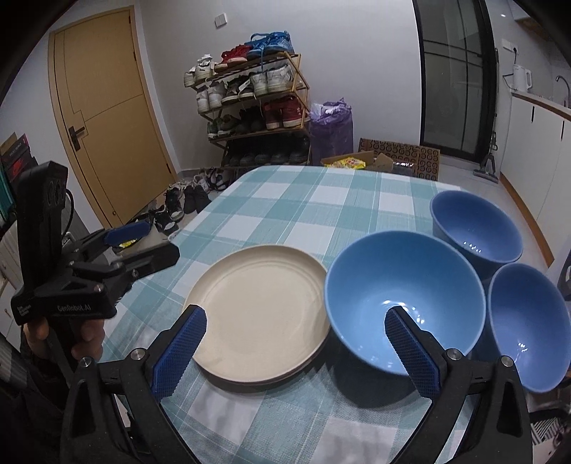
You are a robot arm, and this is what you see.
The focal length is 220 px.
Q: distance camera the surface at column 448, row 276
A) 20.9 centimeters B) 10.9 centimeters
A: A
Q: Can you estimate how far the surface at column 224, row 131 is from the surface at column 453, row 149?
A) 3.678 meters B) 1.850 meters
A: B
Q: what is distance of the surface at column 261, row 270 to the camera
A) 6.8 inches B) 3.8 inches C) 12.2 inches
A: C
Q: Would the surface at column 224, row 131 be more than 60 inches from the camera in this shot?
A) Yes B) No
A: B
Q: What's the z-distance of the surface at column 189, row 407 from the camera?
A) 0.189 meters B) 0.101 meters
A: A
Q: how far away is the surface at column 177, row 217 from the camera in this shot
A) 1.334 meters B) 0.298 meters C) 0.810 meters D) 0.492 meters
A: A
